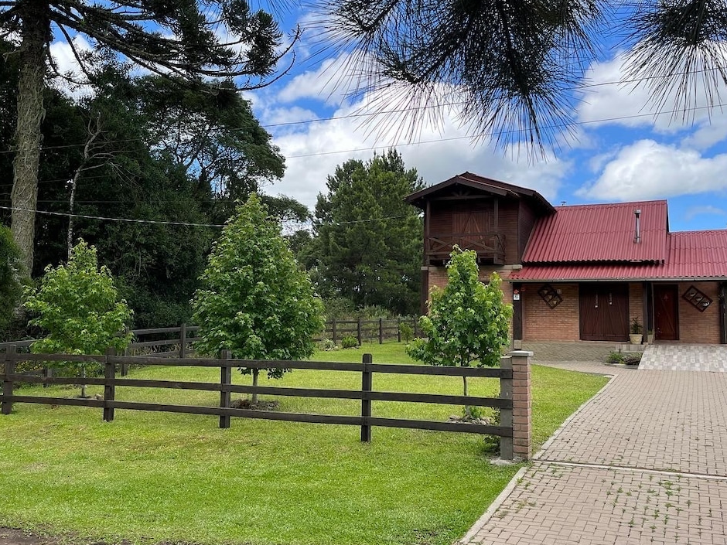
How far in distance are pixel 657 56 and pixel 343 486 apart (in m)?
5.21

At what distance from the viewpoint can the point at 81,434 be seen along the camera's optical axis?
9232 mm

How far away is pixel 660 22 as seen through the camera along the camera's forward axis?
2324 mm

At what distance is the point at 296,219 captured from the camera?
33.6 meters

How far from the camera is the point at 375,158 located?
42.4m

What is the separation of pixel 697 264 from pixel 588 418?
46.1ft

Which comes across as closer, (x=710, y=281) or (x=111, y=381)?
(x=111, y=381)

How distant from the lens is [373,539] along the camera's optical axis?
4.86 m

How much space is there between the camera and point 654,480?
256 inches

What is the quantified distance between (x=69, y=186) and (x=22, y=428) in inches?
594

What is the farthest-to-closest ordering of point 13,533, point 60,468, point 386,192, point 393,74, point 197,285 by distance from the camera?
point 386,192 > point 197,285 > point 60,468 > point 13,533 > point 393,74

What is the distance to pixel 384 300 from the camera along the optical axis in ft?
138

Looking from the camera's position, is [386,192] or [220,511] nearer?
[220,511]

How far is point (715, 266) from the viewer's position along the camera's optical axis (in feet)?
69.1

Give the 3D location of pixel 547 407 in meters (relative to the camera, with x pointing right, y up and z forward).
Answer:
(3.39, -2.48, 11.36)

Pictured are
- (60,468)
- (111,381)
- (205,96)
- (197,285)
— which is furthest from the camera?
(197,285)

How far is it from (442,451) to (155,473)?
3.42 meters

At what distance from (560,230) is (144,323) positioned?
55.1 feet

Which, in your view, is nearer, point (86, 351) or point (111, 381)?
point (111, 381)

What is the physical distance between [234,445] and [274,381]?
6.81 meters

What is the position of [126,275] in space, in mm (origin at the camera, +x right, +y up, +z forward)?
(-8737, -105, 23094)

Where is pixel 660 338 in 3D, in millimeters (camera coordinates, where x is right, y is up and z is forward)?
(11148, -2497, 22926)

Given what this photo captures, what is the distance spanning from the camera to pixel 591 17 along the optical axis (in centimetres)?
255
